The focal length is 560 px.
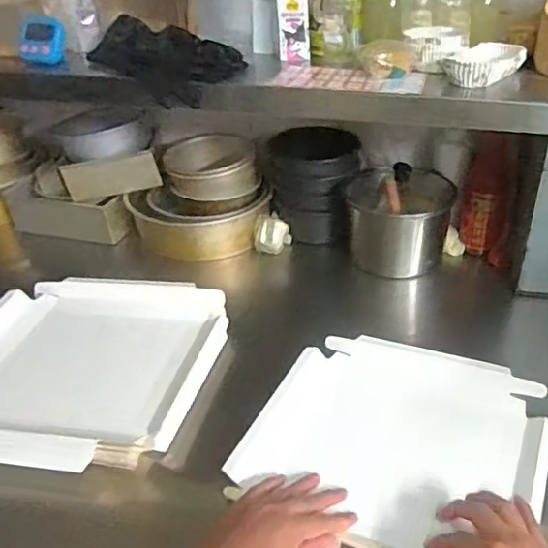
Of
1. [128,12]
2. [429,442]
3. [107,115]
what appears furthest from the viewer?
[107,115]

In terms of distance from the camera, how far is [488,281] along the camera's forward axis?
1021mm

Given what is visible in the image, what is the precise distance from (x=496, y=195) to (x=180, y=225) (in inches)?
21.70

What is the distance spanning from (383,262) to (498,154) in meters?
0.262

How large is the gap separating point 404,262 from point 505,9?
0.422 metres

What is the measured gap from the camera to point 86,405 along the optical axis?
0.790 m

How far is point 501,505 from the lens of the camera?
0.498 m

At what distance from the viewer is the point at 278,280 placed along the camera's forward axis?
103.6 centimetres

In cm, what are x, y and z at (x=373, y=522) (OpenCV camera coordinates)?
(10.6, 26.1, 56.2)

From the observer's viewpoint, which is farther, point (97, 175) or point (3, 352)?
point (97, 175)

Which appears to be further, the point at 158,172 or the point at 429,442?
the point at 158,172

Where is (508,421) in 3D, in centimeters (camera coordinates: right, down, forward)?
(28.8, 18.2, 63.8)

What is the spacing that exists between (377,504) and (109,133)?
769 mm

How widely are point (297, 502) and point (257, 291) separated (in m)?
0.523

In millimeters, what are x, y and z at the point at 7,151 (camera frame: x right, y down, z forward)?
(-500, -229, 1216)

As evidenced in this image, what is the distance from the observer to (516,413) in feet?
2.113

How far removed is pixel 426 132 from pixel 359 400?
0.538 meters

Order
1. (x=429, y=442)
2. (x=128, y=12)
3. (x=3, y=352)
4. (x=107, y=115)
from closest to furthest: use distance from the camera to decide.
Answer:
1. (x=429, y=442)
2. (x=3, y=352)
3. (x=128, y=12)
4. (x=107, y=115)

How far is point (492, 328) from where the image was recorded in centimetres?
105.2

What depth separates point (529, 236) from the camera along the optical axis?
80.8cm

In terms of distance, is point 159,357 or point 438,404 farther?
point 159,357

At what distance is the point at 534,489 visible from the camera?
553 mm

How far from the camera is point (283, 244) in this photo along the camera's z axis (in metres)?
1.027
